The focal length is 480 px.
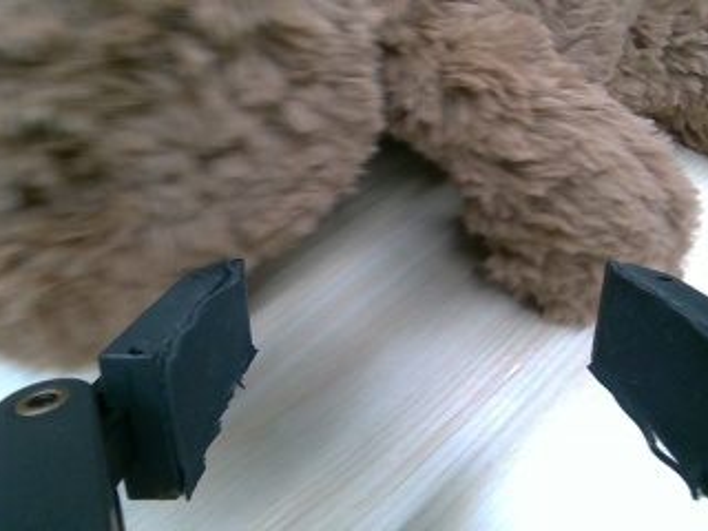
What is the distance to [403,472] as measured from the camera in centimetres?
12.9

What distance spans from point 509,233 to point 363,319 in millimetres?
53

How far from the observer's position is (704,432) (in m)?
0.068

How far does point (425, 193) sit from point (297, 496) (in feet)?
0.378

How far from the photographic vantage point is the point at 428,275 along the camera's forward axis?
165 millimetres

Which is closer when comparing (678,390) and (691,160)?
(678,390)

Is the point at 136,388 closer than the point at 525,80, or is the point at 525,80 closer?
the point at 136,388

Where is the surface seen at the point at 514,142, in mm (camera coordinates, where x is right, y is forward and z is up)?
(44, 130, 34)

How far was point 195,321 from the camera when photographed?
0.077 metres

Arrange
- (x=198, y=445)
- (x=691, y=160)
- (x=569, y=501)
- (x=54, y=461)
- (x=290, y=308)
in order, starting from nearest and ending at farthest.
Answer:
(x=54, y=461) < (x=198, y=445) < (x=569, y=501) < (x=290, y=308) < (x=691, y=160)

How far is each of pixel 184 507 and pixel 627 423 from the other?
126 millimetres

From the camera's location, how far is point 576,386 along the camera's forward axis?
0.144m

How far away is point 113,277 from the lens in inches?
4.58

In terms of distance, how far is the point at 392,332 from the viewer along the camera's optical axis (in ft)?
0.500

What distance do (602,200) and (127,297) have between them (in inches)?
4.93

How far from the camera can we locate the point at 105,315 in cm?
11.7

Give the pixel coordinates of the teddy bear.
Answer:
(244, 133)

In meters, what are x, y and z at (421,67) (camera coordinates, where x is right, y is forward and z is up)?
(0.019, 0.134, 0.055)
